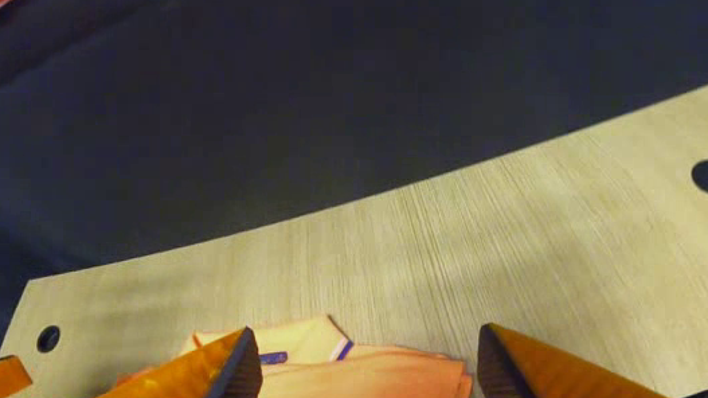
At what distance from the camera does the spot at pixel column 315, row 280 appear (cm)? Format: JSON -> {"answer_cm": 43.0}
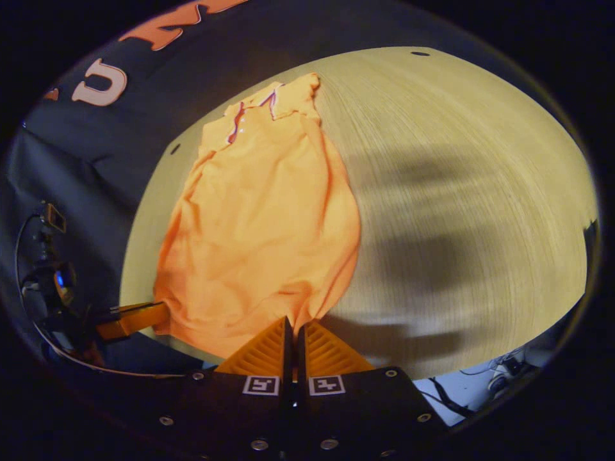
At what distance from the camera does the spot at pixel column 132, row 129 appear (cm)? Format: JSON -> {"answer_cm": 48.8}
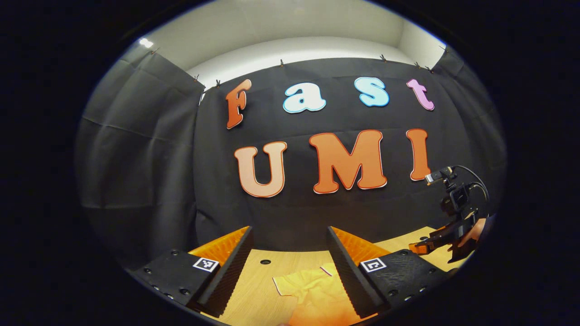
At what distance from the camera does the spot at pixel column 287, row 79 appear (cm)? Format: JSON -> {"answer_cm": 78.6}
